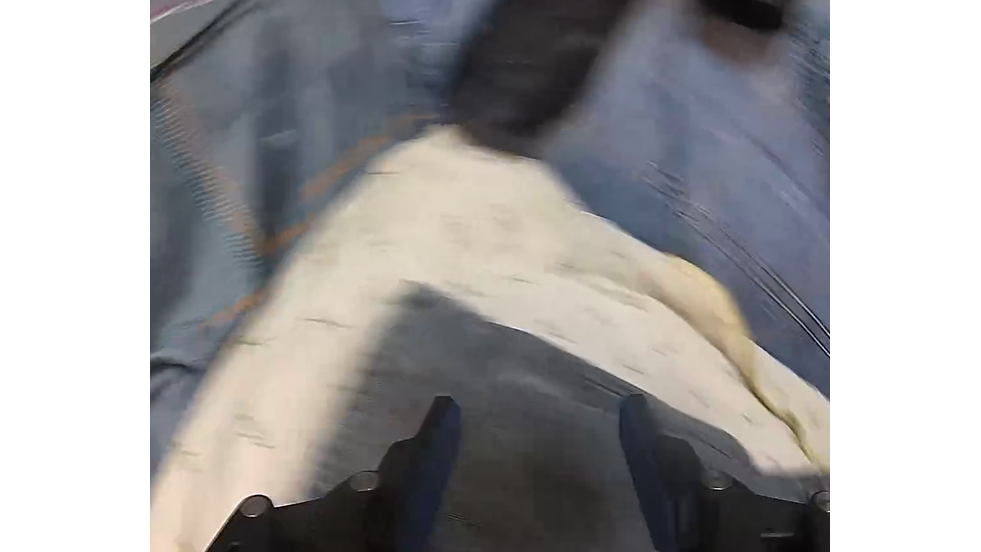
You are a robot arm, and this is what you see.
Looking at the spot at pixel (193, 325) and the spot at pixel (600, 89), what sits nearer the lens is the spot at pixel (193, 325).
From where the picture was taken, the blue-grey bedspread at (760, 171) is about 297 mm away.
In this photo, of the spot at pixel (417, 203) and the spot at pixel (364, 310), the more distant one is the spot at pixel (417, 203).
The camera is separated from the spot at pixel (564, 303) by 310 mm.
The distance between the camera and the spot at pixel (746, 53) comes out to 268 mm.
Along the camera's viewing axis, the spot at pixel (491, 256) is 312 mm out.
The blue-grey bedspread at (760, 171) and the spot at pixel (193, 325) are 459 mm apart.
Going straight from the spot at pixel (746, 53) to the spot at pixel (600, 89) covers 149 mm.
